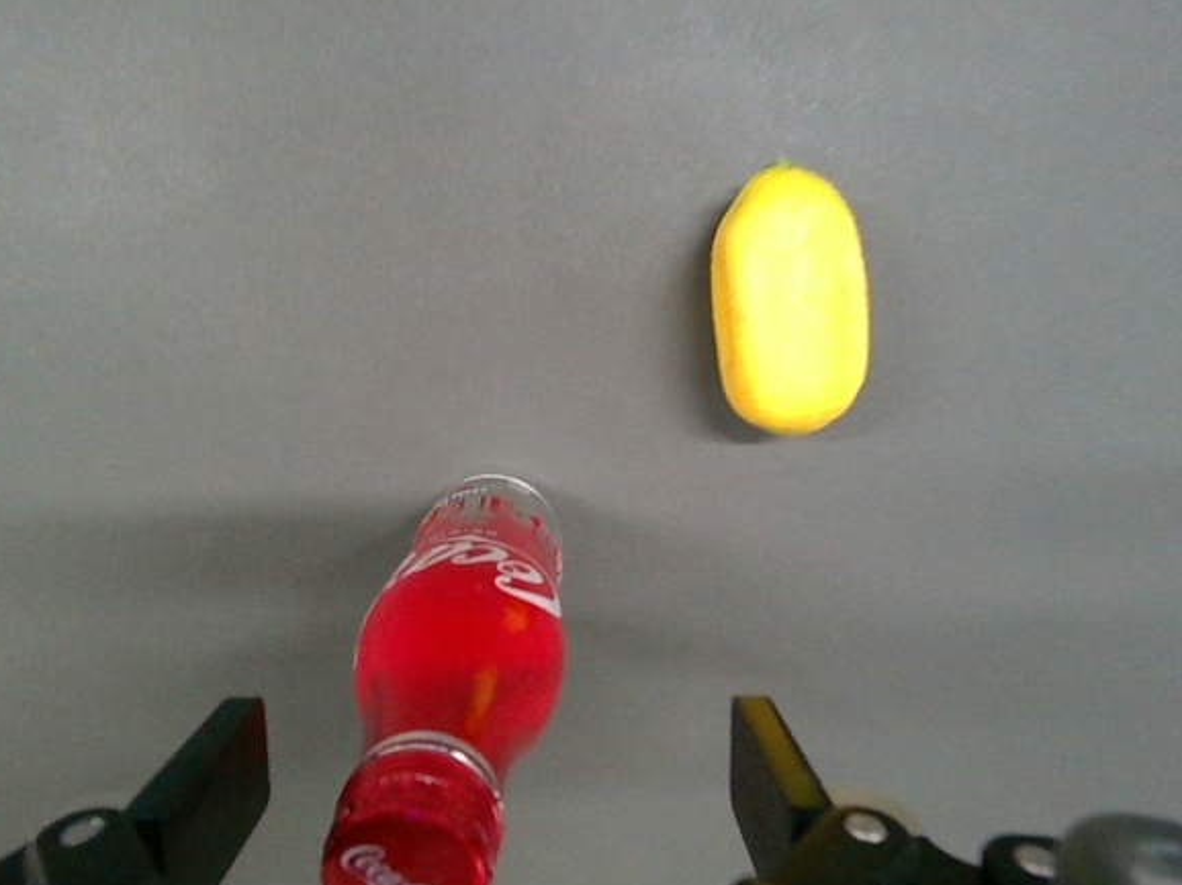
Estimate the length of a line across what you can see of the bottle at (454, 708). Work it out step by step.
Actual size ≈ 4.2 cm
Endpoints: (354, 692), (546, 723)
Size in the image = √((546 − 354)² + (723 − 692)²) = 194 px
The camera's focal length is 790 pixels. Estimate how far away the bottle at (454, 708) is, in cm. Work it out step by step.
Depth = focal length × actual size ÷ size in the image = 790 × 4.2 ÷ 194 = 17.1 cm
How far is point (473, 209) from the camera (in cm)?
27.7
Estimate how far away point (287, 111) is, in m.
0.27
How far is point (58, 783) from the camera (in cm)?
31.0
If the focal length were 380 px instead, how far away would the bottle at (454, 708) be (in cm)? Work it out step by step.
Depth = focal length × actual size ÷ size in the image = 380 × 4.2 ÷ 194 = 8.2 cm
